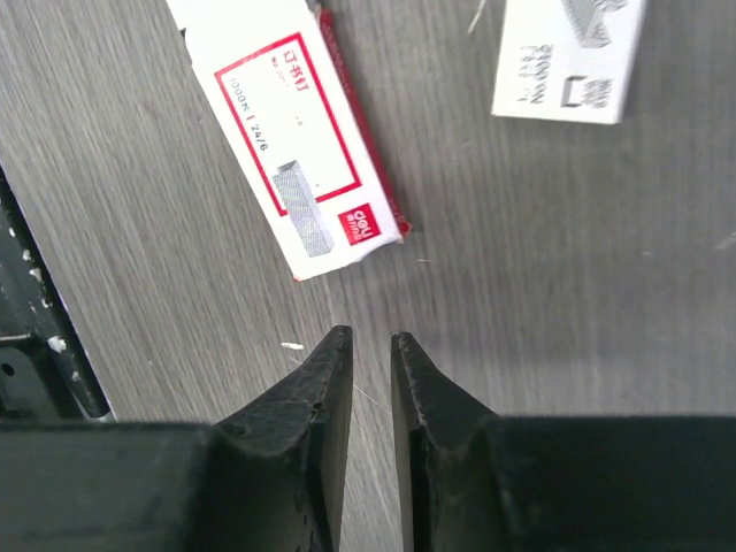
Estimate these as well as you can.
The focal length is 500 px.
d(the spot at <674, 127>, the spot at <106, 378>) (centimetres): 23
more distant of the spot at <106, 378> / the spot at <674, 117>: spot at <106, 378>
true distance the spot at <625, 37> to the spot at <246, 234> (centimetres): 12
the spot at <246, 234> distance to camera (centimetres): 17
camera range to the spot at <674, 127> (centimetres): 13
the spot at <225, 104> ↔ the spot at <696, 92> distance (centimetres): 13
